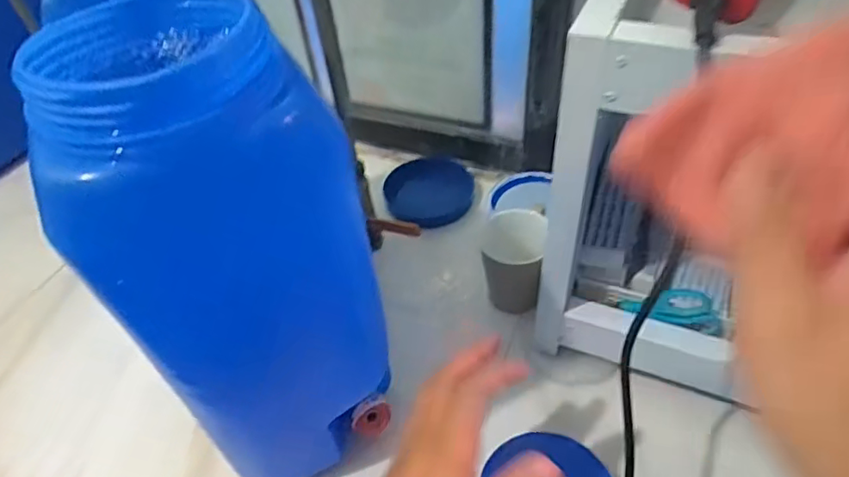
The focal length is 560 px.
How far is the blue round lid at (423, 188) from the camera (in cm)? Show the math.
Opposite edges: (382, 189), (474, 189)
Real size ≈ 12.9 cm
Size in pixels = 474 - 382 = 92 px
Depth = focal length · real size / size in pixels = 560 · 12.9 / 92 = 78.5 cm
